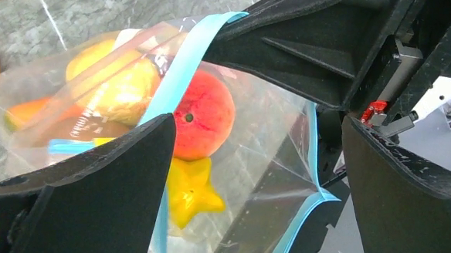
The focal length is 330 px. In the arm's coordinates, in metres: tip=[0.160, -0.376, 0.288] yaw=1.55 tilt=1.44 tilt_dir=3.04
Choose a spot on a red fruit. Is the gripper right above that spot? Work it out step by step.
Red fruit: pixel (204, 113)
Spot straight below the gripper: (137, 208)
Gap right in the picture ≈ 0.014 m
Gap up in the picture ≈ 0.056 m
Picture right, in the arm's axes = (cos(yaw), sin(yaw)) = (cos(1.55), sin(1.55)) = (0.021, 1.000)
Picture up, in the arm's axes = (-sin(yaw), cos(yaw)) = (-1.000, 0.021)
Move = gap right · picture right + gap up · picture up = 0.014 · (0.021, 1.000) + 0.056 · (-1.000, 0.021) = (-0.056, 0.015) m
Goal = tip + move = (0.160, -0.376) + (-0.056, 0.015) = (0.104, -0.361) m
Length of the move = √((-0.056)² + 0.015²) = 0.058 m
Lined up (within 0.02 m)? 0.058 ≥ 0.02, so no
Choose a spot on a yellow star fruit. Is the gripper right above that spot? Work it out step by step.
Yellow star fruit: pixel (188, 193)
Spot straight below the gripper: (137, 208)
Gap right in the picture ≈ 0.015 m
Gap up in the picture ≈ -0.006 m (measured in the arm's xy plane; from this camera angle, the point appears above the landing spot)
Picture right, in the arm's axes = (cos(yaw), sin(yaw)) = (cos(1.55), sin(1.55)) = (0.021, 1.000)
Picture up, in the arm's axes = (-sin(yaw), cos(yaw)) = (-1.000, 0.021)
Move = gap right · picture right + gap up · picture up = 0.015 · (0.021, 1.000) + (-0.006) · (-1.000, 0.021) = (0.006, 0.015) m
Goal = tip + move = (0.160, -0.376) + (0.006, 0.015) = (0.166, -0.361) m
Length of the move = √(0.006² + 0.015²) = 0.016 m
Lined up (within 0.02 m)? 0.016 < 0.02, so yes
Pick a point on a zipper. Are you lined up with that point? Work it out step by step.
Zipper: pixel (184, 70)
Spot straight below the gripper: (137, 208)
Gap right in the picture ≈ -0.033 m (measured in the arm's xy plane; from this camera angle, the point appears right of the landing spot)
Gap up in the picture ≈ 0.021 m
Picture right, in the arm's axes = (cos(yaw), sin(yaw)) = (cos(1.55), sin(1.55)) = (0.021, 1.000)
Picture up, in the arm's axes = (-sin(yaw), cos(yaw)) = (-1.000, 0.021)
Move = gap right · picture right + gap up · picture up = -0.033 · (0.021, 1.000) + 0.021 · (-1.000, 0.021) = (-0.022, -0.033) m
Goal = tip + move = (0.160, -0.376) + (-0.022, -0.033) = (0.138, -0.409) m
Length of the move = √((-0.022)² + (-0.033)²) = 0.040 m
Lined up (within 0.02 m)? 0.040 ≥ 0.02, so no
